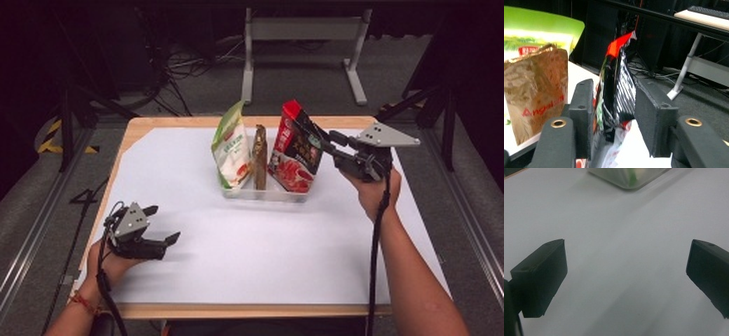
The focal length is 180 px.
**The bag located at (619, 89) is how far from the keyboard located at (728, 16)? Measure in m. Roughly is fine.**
Around 1.4 metres

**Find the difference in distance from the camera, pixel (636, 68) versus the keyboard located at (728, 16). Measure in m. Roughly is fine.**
Around 0.9 metres

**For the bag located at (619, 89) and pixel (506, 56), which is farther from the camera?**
Pixel (506, 56)

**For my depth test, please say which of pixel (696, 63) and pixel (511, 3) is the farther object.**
Pixel (696, 63)

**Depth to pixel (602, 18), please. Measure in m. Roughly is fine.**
Around 1.5 metres

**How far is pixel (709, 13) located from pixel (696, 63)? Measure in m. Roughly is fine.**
Around 0.5 metres

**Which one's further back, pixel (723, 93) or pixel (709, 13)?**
Pixel (723, 93)

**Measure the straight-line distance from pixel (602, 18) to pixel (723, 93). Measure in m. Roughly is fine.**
Around 1.4 metres

